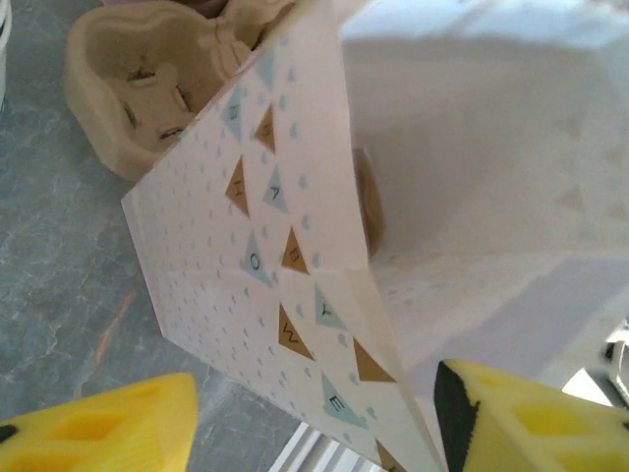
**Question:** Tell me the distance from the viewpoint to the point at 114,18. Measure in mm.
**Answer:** Around 236 mm

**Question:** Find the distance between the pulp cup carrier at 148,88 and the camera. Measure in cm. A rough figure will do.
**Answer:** Around 28 cm

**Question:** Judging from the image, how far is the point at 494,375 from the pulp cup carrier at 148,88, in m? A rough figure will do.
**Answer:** Around 0.29 m

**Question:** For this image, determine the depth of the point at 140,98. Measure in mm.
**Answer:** Around 278 mm

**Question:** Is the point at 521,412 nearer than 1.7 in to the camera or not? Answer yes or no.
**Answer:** No

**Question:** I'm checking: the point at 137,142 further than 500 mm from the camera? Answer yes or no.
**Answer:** No

